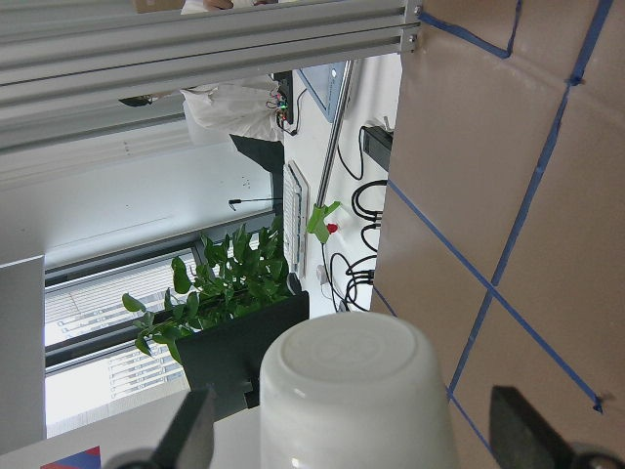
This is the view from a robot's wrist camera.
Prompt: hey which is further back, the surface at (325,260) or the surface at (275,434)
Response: Looks like the surface at (325,260).

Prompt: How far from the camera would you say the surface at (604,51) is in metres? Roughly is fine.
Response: I'd say 0.34 metres.

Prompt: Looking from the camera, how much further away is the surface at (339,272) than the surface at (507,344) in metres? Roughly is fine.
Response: By about 0.69 metres.

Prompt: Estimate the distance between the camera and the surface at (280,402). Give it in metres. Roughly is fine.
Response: The depth is 0.13 metres.

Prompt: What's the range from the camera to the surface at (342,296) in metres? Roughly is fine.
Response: Its depth is about 1.26 metres.

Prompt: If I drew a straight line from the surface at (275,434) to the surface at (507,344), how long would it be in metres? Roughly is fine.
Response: Looks like 0.48 metres.

